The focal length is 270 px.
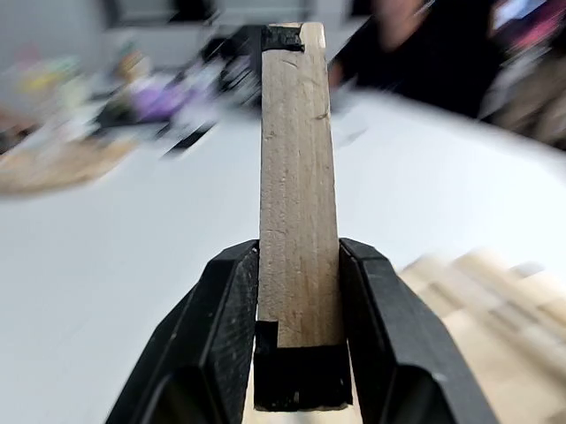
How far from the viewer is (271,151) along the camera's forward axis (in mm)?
105

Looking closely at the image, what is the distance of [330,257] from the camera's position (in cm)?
9.0

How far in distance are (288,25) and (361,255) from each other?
0.390 feet

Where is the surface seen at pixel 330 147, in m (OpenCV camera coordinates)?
(0.016, -0.032, 0.106)

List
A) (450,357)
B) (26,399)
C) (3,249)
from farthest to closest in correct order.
(3,249) → (26,399) → (450,357)

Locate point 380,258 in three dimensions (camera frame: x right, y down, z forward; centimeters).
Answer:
(2.6, 0.8, 7.6)

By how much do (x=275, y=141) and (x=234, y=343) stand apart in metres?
0.076

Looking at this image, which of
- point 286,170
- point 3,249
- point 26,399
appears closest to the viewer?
point 286,170

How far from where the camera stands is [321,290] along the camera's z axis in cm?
8.6

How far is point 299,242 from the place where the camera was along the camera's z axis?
0.092 metres

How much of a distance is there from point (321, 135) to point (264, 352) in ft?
0.269

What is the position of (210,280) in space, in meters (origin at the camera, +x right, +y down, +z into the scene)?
(-0.020, 0.013, 0.069)

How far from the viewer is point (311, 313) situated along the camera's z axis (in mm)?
84

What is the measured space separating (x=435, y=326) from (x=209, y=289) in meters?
0.052

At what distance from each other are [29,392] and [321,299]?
0.301m

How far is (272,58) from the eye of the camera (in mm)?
122

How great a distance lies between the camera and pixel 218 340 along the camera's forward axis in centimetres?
5.7

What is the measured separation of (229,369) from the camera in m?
0.060

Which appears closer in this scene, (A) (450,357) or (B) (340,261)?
(A) (450,357)

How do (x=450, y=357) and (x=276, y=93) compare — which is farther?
(x=276, y=93)

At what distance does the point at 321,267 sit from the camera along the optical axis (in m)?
0.089

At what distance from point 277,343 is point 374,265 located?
0.038 m

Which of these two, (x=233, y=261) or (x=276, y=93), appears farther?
(x=276, y=93)
